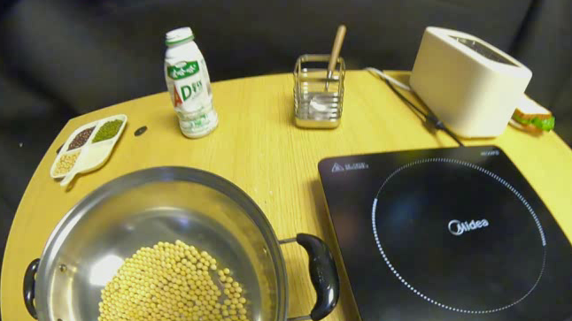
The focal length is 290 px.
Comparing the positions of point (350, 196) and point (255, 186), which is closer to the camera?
point (350, 196)

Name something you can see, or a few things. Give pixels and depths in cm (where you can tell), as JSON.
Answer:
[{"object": "white toaster", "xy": [468, 80], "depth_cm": 33.3}, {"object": "sandwich", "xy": [532, 118], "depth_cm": 37.5}, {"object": "steel pot", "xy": [82, 250]}, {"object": "induction cooktop", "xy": [465, 250], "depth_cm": 20.1}, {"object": "white bottle", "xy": [189, 95], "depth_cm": 40.6}, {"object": "small sectioned dish", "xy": [87, 144]}]

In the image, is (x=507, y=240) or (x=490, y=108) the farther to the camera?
(x=490, y=108)

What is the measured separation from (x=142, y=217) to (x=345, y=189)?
0.779ft

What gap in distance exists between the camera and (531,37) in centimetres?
58.6

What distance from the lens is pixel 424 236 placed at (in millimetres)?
220

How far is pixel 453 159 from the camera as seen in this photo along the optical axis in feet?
0.955

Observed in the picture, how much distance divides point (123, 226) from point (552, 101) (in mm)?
1063

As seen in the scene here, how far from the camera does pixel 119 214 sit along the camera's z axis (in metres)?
0.289

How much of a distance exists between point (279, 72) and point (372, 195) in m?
0.555

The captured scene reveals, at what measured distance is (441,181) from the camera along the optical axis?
10.51 inches

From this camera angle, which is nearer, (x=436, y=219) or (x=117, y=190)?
(x=436, y=219)

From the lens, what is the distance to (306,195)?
1.125ft

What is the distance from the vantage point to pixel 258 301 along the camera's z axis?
23.4cm

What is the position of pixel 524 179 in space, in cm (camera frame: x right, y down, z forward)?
(28.7, 1.4, 25.6)

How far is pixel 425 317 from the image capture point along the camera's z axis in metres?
0.163

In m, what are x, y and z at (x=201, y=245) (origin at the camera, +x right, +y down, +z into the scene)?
(-0.097, 0.100, 0.291)

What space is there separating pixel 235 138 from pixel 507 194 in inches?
15.63
